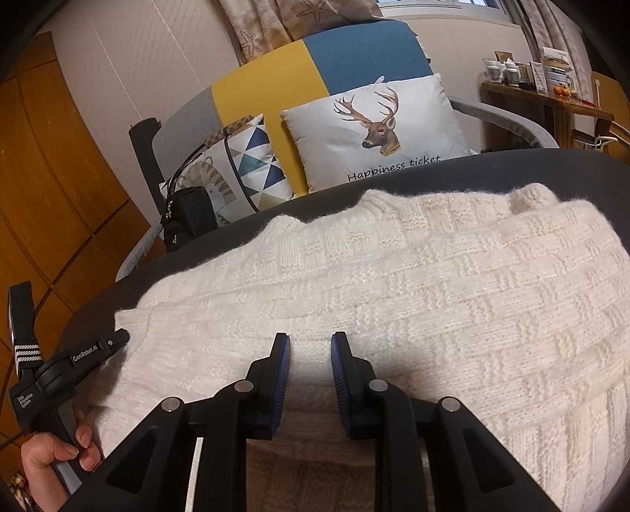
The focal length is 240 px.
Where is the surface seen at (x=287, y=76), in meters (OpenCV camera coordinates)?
(-0.074, -0.650, 0.593)

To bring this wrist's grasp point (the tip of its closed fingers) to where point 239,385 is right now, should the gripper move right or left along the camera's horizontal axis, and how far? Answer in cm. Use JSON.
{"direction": "left", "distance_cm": 2.5}

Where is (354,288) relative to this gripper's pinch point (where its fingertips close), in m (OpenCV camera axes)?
(0.024, -0.029, 0.006)

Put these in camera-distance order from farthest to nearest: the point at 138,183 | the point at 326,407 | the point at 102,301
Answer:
the point at 138,183 > the point at 102,301 > the point at 326,407

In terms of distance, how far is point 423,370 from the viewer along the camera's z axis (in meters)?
0.088

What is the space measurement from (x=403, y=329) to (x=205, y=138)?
927 millimetres

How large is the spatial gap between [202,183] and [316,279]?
727 mm

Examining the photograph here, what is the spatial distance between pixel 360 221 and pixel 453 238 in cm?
7.2

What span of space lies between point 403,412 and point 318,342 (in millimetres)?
64

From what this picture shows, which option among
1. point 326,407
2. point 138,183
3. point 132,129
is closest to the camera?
point 326,407

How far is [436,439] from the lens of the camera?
5.4 cm

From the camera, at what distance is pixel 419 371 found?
0.088 meters

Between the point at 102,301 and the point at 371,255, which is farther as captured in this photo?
the point at 102,301

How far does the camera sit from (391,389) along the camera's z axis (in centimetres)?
7.2

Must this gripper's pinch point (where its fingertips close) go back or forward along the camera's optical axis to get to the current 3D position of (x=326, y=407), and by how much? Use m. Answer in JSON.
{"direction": "back", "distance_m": 0.033}

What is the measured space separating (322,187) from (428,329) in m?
0.633

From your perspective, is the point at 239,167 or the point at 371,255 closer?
the point at 371,255

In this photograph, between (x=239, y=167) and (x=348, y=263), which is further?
(x=239, y=167)

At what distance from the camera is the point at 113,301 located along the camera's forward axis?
0.391m

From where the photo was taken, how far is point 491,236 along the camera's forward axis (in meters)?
0.113

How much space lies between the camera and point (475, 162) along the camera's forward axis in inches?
8.62

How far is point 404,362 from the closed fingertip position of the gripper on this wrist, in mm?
53

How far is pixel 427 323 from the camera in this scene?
0.332 feet

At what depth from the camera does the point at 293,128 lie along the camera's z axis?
2.060 ft

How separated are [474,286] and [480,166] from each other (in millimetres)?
209

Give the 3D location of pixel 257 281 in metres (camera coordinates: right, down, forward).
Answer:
(-0.040, 0.004, 0.181)

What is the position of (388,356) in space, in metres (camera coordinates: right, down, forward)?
(0.035, 0.036, 0.100)
